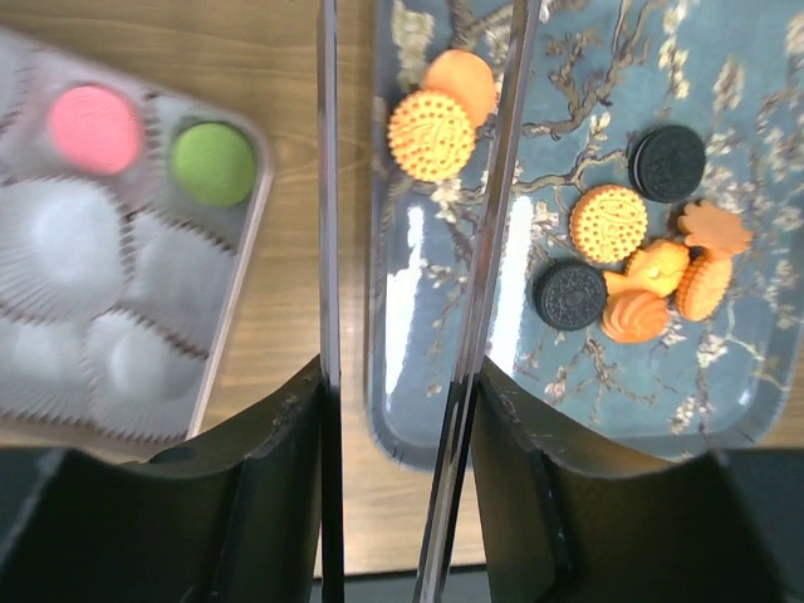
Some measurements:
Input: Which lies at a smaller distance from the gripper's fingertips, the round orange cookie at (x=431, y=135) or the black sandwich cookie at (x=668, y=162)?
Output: The round orange cookie
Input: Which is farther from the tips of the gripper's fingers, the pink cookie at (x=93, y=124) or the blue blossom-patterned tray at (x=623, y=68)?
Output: The blue blossom-patterned tray
